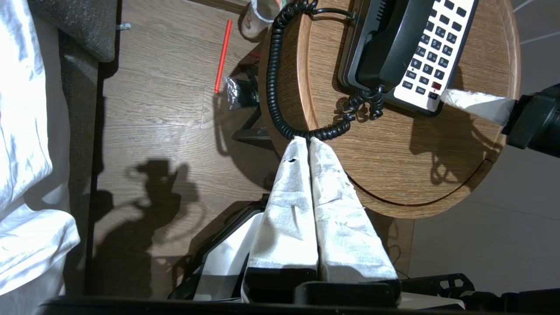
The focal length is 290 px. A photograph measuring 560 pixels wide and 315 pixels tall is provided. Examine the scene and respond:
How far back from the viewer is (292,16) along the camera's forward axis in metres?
0.319

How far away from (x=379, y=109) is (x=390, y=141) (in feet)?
0.235

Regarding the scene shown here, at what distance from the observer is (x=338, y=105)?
348mm

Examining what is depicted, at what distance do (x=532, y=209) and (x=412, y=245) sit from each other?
486 mm

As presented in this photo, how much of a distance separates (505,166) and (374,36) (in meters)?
0.833

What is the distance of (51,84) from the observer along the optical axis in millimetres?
412

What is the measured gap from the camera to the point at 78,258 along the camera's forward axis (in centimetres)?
61.1

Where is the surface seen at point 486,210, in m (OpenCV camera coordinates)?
(0.677, 0.165, 0.915)

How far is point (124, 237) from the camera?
800 mm

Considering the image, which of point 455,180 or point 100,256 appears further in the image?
point 100,256

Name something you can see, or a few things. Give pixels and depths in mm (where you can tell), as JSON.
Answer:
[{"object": "handset", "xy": [389, 43], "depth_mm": 290}, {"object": "red straw", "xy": [222, 57], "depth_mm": 883}, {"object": "cup", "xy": [258, 18], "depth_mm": 741}, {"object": "cord", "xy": [273, 88]}]

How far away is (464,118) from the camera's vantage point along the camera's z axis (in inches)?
17.01

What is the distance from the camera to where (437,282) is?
0.644 meters

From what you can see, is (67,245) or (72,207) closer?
(67,245)

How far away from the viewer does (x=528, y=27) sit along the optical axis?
759mm

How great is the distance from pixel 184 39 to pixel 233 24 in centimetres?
16.5

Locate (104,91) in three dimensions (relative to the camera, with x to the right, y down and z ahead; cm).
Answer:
(-48.6, -18.8, 76.0)

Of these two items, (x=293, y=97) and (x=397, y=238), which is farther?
(x=397, y=238)
